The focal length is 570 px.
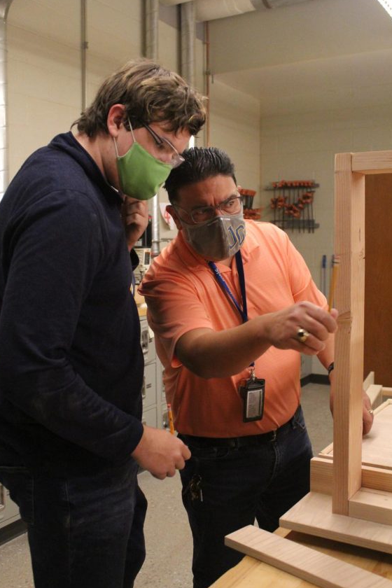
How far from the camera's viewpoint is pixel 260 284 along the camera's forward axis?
1.46 metres

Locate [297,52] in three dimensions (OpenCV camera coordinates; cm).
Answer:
(77, -182, 428)

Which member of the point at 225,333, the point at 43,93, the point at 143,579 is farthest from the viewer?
the point at 43,93

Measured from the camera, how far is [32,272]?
3.08 feet

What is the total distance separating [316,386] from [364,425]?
442 centimetres

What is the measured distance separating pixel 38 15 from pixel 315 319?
3075 millimetres

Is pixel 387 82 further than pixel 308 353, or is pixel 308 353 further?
pixel 387 82

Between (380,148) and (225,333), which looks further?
(380,148)

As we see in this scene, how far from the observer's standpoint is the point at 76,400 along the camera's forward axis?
3.31 ft

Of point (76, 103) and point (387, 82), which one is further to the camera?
point (387, 82)

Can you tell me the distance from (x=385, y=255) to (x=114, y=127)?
9.54ft

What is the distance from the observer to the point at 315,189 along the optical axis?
5.68 metres

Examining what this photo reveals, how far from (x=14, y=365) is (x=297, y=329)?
485mm

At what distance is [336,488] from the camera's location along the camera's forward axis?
1.09 meters

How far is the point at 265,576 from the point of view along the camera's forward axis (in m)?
0.91

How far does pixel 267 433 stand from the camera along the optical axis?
4.69 ft

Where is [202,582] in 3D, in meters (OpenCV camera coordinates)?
(0.02, 0.74, 1.47)

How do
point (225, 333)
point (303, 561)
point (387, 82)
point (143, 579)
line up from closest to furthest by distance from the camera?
point (303, 561)
point (225, 333)
point (143, 579)
point (387, 82)

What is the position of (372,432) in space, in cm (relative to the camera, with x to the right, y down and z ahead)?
(42, 33, 136)

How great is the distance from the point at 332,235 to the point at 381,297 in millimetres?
1990

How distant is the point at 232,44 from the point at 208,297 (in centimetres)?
376

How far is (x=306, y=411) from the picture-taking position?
4772mm

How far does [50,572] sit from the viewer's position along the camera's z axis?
1.12 meters
